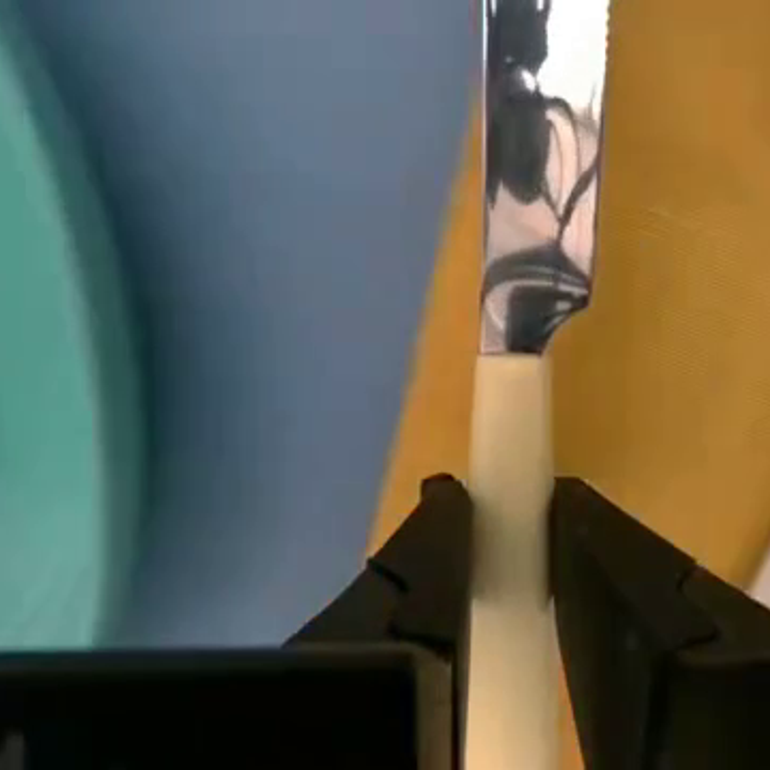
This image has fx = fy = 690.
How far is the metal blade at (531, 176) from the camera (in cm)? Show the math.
True size ≈ 1.4 cm
Edge pixels: (487, 176), (598, 176)
Size in pixels = 598 − 487 = 111 px
Depth = focal length × true size / size in pixels = 690 × 1.4 / 111 = 8.7 cm
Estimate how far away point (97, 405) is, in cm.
13.6
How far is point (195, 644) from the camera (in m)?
0.164
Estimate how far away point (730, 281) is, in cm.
10.1
